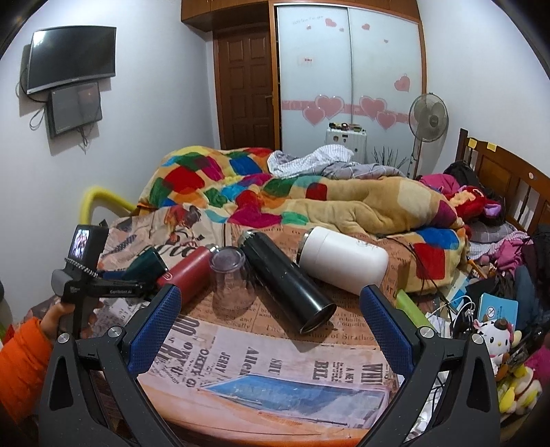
> Determine the physical width of the white bottle at pixel (348, 263). (Unit: mm)
78 mm
> The fan at pixel (428, 117) or the colourful patchwork quilt at pixel (232, 185), which one's closer?
The colourful patchwork quilt
> Give me the range from the camera to the white bottle at pixel (348, 263). (Unit: mm)
288 mm
> Compute the norm of the vector from the fan at pixel (428, 117) to the white bottle at pixel (348, 263). (Unit: mm)
1667 mm
